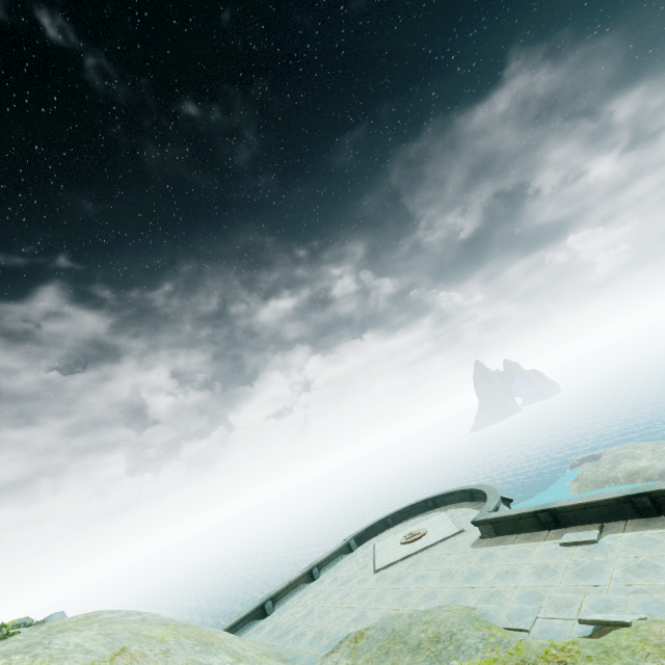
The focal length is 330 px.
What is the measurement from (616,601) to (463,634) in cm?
422

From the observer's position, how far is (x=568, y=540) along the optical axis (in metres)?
12.9

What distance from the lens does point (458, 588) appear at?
44.0 ft

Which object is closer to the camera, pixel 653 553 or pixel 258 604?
pixel 653 553

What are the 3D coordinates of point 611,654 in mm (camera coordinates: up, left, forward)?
(-6808, -5906, 7039)

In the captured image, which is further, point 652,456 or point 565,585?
point 652,456

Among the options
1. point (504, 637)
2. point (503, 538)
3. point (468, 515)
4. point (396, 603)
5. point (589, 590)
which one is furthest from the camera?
point (468, 515)

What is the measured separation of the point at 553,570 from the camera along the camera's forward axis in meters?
11.7

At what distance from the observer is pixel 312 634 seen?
15.2 meters

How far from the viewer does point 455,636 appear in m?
9.81

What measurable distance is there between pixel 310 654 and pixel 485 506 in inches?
440

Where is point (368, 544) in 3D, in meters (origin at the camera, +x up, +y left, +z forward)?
(-15.89, -2.68, 24.86)

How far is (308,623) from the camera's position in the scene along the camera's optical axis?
53.9 ft

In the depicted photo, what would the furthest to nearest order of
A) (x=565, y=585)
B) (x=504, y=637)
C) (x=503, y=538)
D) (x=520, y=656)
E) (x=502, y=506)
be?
(x=502, y=506), (x=503, y=538), (x=565, y=585), (x=504, y=637), (x=520, y=656)

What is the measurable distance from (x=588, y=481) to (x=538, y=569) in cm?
4454

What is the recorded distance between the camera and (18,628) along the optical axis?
47.8ft

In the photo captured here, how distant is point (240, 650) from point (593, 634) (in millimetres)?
12592

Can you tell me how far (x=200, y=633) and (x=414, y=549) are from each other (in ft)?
38.6

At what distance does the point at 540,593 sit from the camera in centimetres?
1086

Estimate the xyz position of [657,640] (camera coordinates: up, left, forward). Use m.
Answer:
(-6.35, -6.69, 6.85)

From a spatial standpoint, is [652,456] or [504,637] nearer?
[504,637]

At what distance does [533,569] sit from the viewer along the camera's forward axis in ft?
40.5

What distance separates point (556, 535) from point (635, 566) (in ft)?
13.5
